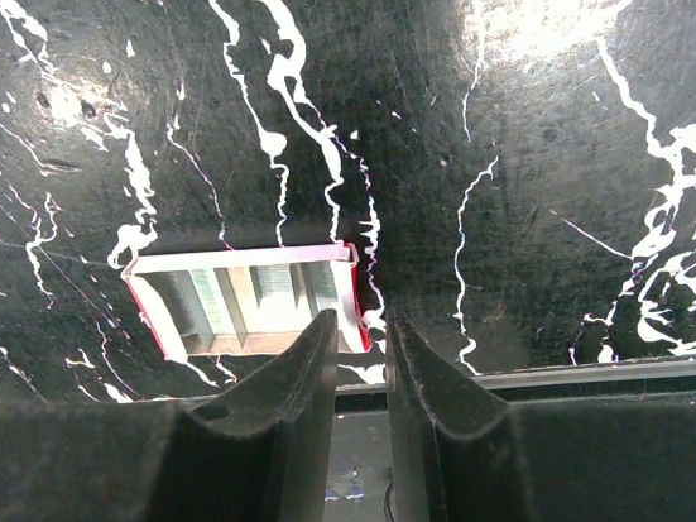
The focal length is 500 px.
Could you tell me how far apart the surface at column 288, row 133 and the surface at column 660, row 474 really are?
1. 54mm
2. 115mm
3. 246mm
2. 115mm
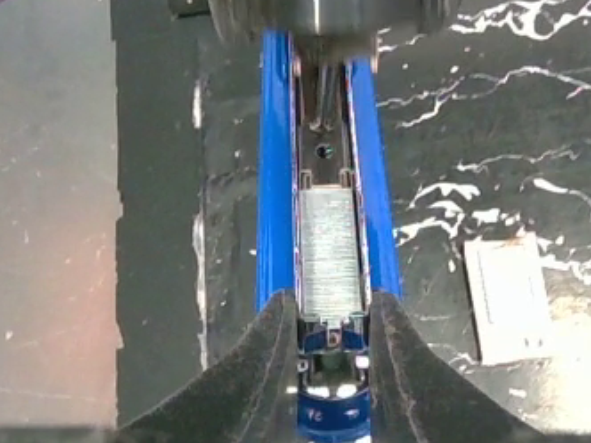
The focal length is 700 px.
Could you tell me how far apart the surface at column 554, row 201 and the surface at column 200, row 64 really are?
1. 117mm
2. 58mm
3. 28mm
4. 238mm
4. 238mm
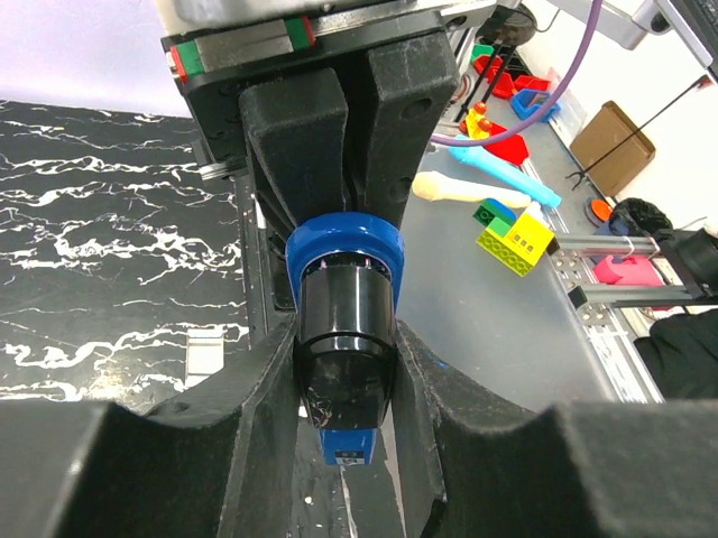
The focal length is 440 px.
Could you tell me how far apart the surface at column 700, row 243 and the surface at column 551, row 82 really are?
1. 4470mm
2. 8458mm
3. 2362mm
3. 2362mm
